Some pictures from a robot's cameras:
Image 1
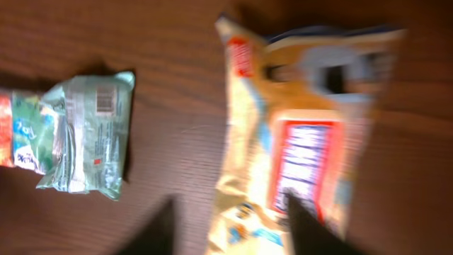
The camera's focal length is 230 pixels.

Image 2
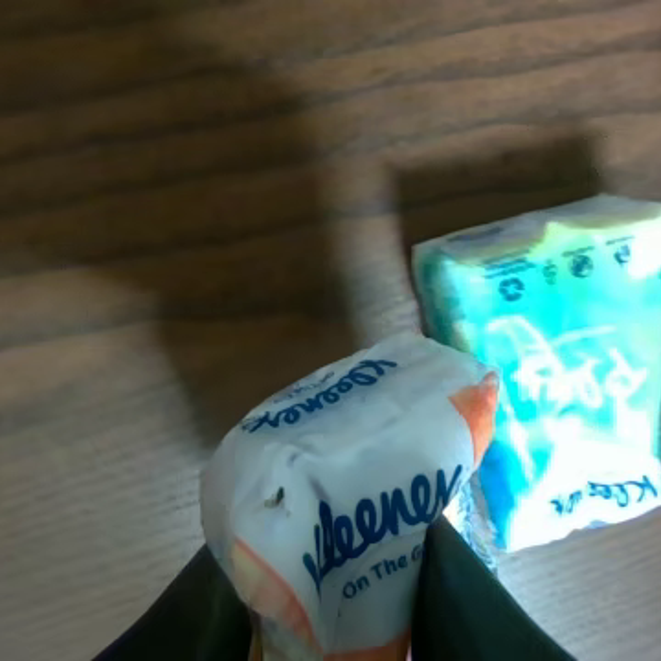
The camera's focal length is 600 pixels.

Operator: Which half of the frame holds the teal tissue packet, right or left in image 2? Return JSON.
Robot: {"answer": "right"}
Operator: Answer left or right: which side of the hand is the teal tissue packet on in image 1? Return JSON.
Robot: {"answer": "left"}
